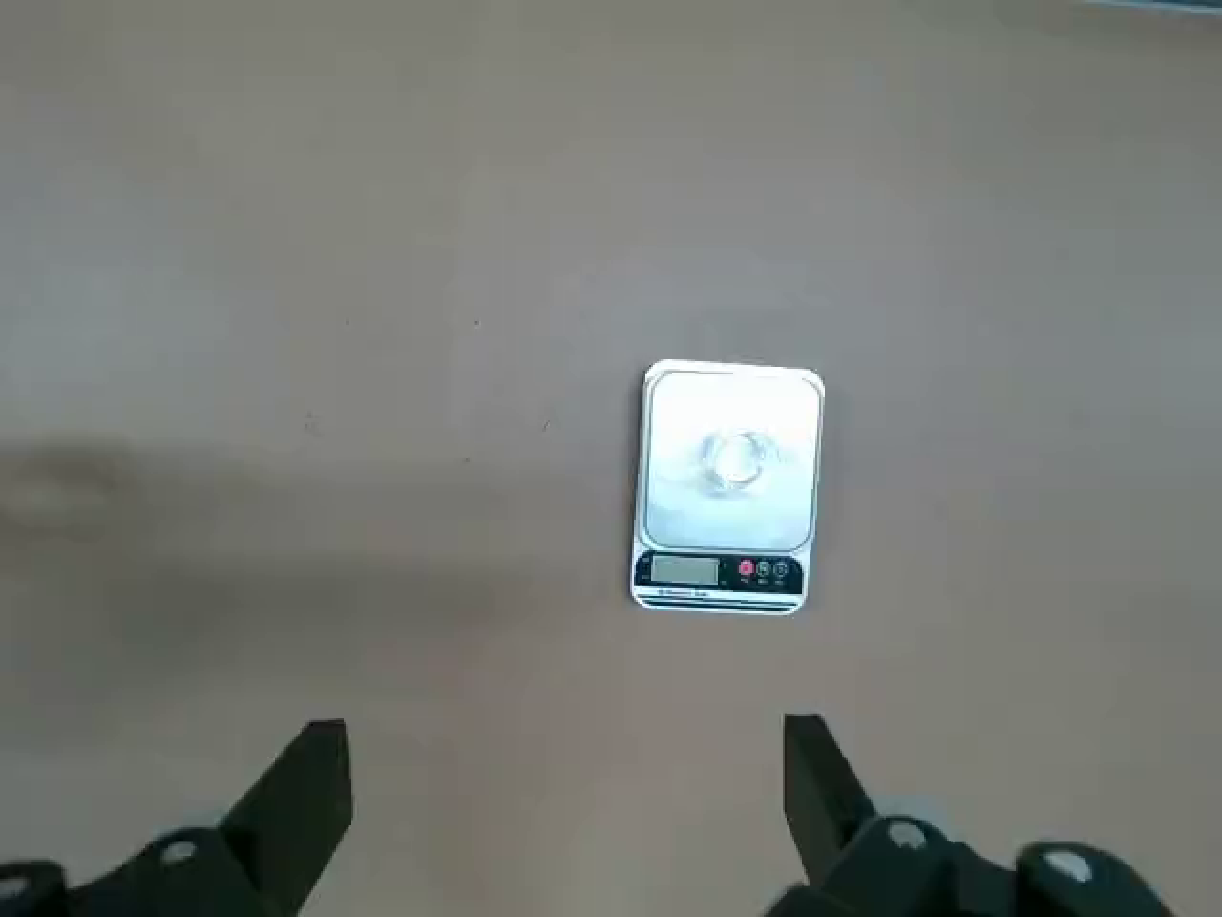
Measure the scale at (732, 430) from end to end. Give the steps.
Real size ≈ 20.3 cm
Opposite edges: (718, 613), (735, 365)
Size in pixels = √((735 − 718)² + (613 − 365)²) = 249 px
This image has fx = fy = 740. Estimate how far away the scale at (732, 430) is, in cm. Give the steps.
Depth = focal length × real size ÷ size in pixels = 740 × 20.3 ÷ 249 = 60.3 cm
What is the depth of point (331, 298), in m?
0.591
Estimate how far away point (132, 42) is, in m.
0.569
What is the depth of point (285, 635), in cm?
61.0
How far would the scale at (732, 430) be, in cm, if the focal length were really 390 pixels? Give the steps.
Depth = focal length × real size ÷ size in pixels = 390 × 20.3 ÷ 249 = 31.8 cm
